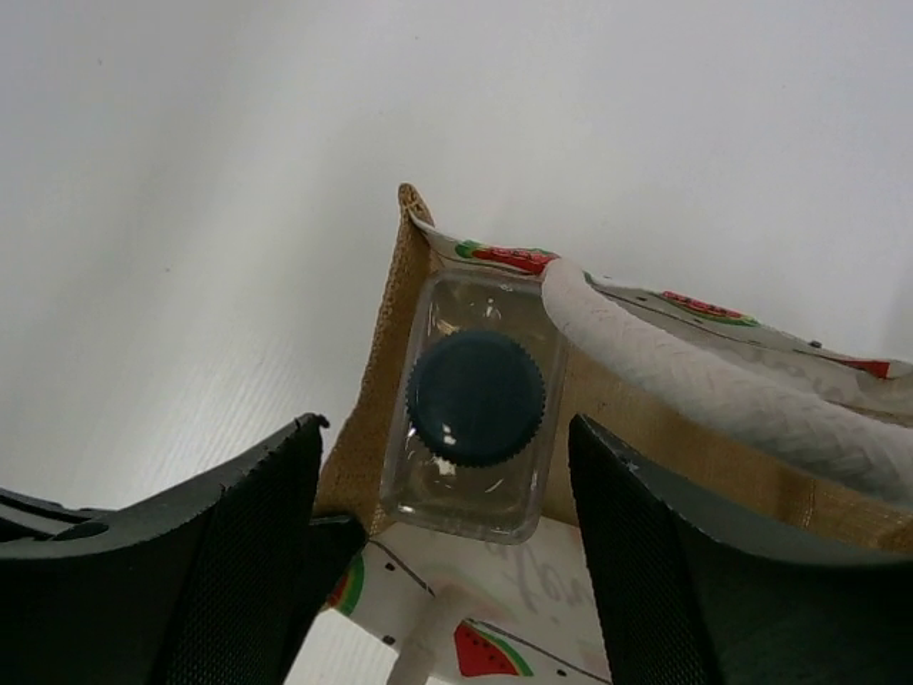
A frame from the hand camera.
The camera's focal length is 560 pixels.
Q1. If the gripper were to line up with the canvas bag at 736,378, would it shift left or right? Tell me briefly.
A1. Right, no doubt.

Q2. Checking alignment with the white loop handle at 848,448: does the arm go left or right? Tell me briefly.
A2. Confirmed: right.

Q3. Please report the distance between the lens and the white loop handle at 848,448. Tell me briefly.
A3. Close to 3.1 inches.

